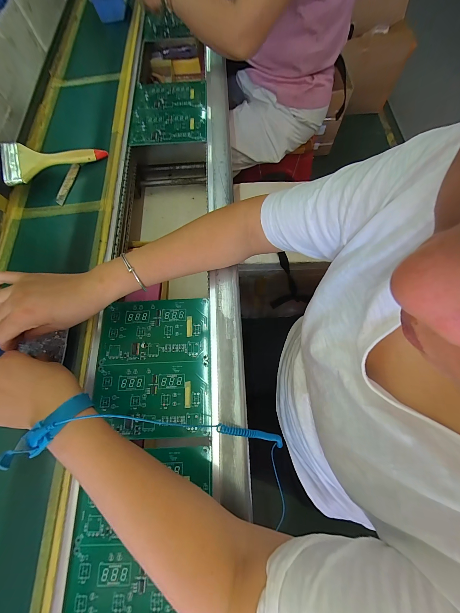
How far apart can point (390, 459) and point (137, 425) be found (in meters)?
0.301

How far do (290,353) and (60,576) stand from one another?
0.427 m

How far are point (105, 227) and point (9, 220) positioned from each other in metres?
0.203

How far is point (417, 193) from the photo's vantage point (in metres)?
0.195

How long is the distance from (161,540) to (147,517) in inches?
0.87

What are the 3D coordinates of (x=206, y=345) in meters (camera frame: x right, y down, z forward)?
(-0.037, 0.060, 0.370)

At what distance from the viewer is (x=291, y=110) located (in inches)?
30.88

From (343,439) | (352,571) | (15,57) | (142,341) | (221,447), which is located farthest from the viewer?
(15,57)

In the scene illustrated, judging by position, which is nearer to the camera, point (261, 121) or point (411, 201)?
point (411, 201)

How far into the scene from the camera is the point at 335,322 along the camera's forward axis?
0.299 meters

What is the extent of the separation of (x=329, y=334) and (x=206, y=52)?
35.33 inches

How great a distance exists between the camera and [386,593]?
149 millimetres

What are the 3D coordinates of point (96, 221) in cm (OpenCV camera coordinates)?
(-25.4, -16.2, 45.3)

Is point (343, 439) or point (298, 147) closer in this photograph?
point (343, 439)

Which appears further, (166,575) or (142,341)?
(142,341)

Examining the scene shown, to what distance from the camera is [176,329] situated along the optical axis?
1.247 ft

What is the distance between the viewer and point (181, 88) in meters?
0.653

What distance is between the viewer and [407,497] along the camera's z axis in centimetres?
18.0

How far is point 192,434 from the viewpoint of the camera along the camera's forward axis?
1.079 ft

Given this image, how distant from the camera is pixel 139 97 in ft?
2.084

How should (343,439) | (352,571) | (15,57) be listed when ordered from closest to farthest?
(352,571)
(343,439)
(15,57)

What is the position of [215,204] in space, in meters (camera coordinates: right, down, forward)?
(-0.027, -0.194, 0.455)
